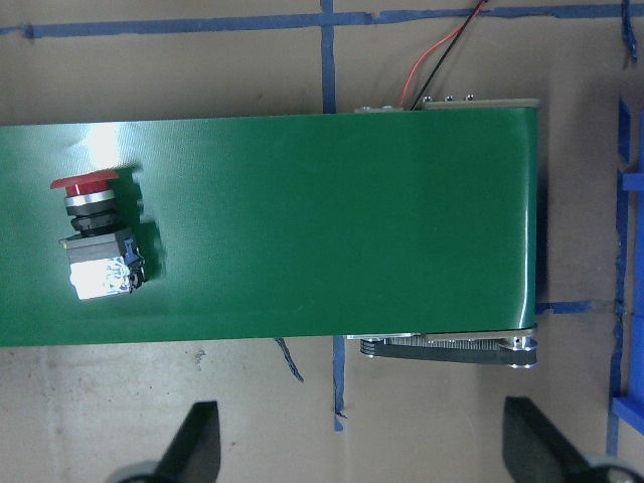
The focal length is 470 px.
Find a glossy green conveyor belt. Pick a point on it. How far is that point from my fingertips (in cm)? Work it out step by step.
Where the fingertips would meet: at (358, 410), depth ~ 16.0 cm
Glossy green conveyor belt: at (387, 221), depth ~ 31.7 cm
Forward = object depth - fingertip depth = 31.7 - 16.0 = 15.7 cm
Right of the fingertips ~ 3.1 cm
Down from the fingertips ~ -7.1 cm
Total distance = sqrt(forward**2 + right**2 + down**2) = sqrt(15.7**2 + 3.1**2 + (-7.1)**2) = 17.5 cm
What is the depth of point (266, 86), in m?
0.37
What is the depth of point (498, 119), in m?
0.31
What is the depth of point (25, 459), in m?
0.41
